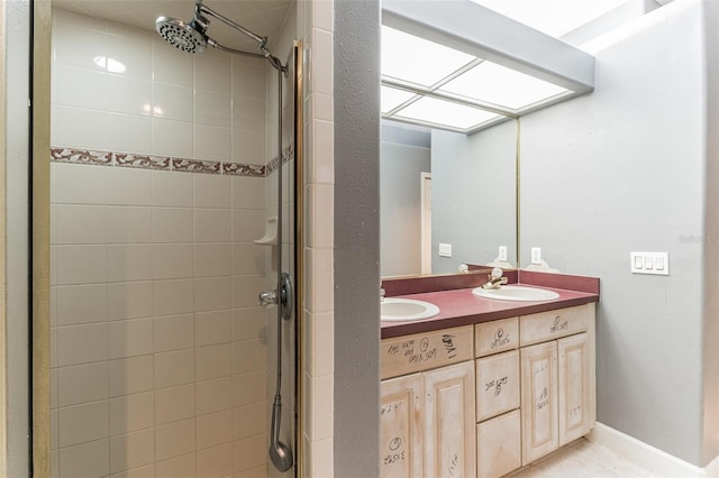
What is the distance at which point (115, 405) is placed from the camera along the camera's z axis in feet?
4.42

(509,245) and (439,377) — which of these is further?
(509,245)

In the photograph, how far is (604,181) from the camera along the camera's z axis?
5.77 ft

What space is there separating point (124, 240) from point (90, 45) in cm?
82

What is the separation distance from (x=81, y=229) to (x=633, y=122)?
269cm

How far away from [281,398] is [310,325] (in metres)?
0.54

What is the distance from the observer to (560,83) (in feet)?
5.73

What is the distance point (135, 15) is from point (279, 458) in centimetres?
185

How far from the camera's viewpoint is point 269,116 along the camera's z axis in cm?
153

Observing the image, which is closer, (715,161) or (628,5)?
(715,161)

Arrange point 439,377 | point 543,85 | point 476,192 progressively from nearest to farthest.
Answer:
1. point 439,377
2. point 543,85
3. point 476,192

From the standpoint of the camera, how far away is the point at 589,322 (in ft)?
5.80

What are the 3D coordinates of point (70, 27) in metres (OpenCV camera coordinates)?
(-1.16, -0.85, 1.24)

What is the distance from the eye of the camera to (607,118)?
1.75m

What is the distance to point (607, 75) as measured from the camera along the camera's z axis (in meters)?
1.75

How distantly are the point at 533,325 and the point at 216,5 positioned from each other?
2.00m

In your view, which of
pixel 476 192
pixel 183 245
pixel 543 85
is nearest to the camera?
pixel 183 245

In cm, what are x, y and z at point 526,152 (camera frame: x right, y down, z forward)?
(116, -61, 216)

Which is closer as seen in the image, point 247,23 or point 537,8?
point 247,23

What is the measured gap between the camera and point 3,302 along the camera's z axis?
1.68 ft

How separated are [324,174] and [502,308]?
1075mm

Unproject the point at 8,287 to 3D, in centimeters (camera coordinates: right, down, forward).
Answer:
(-59, 8, 52)

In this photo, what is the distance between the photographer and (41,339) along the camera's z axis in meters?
0.54
